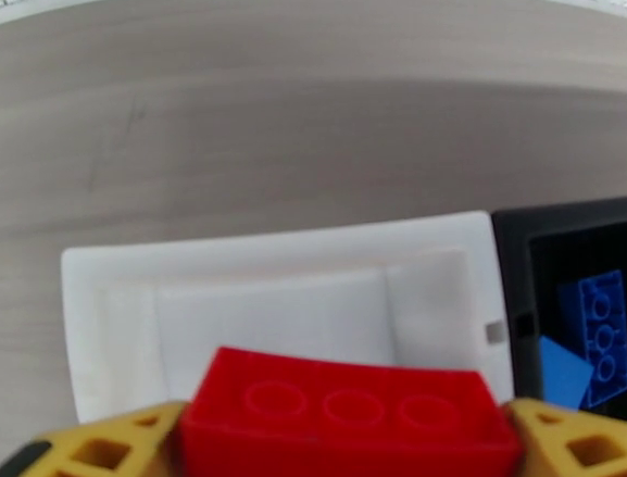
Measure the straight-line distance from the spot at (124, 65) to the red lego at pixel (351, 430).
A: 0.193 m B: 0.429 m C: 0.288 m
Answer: A
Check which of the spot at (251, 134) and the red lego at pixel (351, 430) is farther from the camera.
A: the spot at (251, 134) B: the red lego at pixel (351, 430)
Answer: A
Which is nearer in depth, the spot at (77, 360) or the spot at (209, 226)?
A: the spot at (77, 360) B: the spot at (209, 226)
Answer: A
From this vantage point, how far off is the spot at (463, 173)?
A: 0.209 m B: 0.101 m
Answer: A
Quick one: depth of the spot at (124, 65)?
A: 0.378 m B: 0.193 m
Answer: B
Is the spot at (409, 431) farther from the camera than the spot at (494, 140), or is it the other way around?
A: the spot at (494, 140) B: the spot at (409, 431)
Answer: A
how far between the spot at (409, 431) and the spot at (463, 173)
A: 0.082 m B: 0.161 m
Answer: B
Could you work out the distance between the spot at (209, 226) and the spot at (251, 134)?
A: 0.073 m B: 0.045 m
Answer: B
